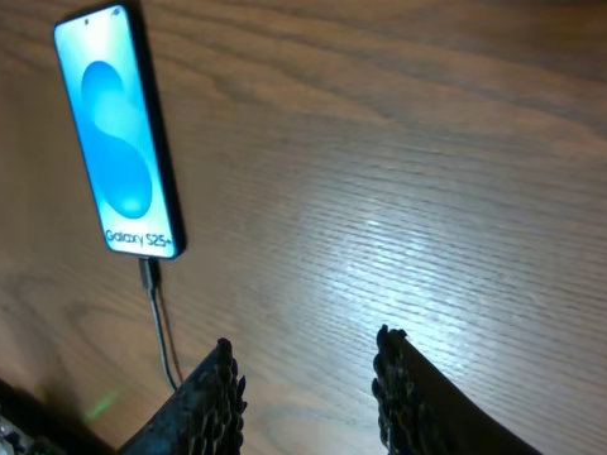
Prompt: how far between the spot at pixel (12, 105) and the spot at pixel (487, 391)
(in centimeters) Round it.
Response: approx 38 centimeters

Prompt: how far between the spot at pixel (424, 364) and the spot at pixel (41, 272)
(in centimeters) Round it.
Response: approx 40 centimeters

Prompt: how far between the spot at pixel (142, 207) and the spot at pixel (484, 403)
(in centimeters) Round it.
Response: approx 23 centimeters

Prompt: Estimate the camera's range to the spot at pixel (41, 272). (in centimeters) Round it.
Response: It's 37 centimeters away.

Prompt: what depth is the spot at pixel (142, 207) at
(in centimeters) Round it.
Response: Estimated at 27 centimeters.

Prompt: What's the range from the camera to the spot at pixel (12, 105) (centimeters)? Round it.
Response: Depth: 31 centimeters.

